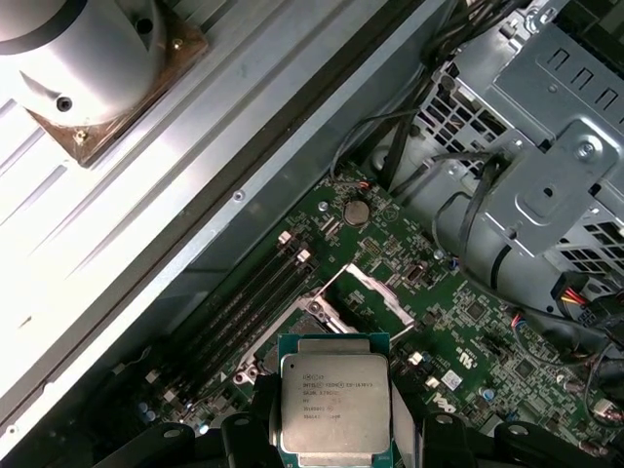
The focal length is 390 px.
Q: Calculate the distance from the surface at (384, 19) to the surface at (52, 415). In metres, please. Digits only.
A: 0.280
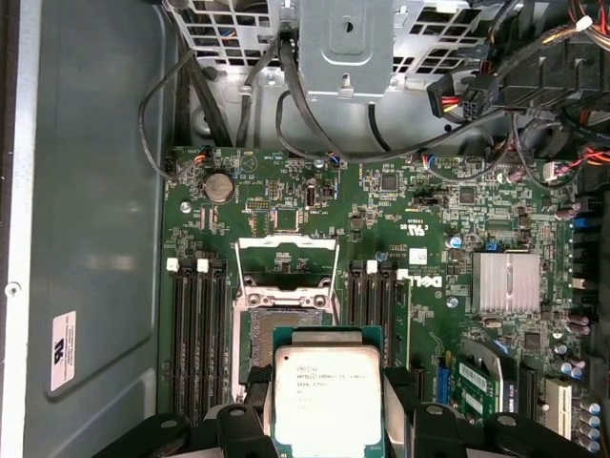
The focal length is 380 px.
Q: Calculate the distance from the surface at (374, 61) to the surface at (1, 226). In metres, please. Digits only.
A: 0.175
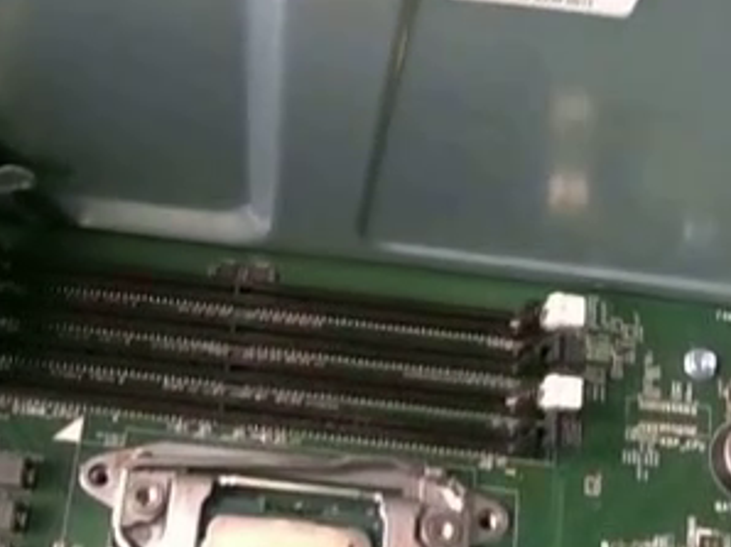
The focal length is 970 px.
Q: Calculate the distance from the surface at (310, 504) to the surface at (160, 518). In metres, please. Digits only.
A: 0.036
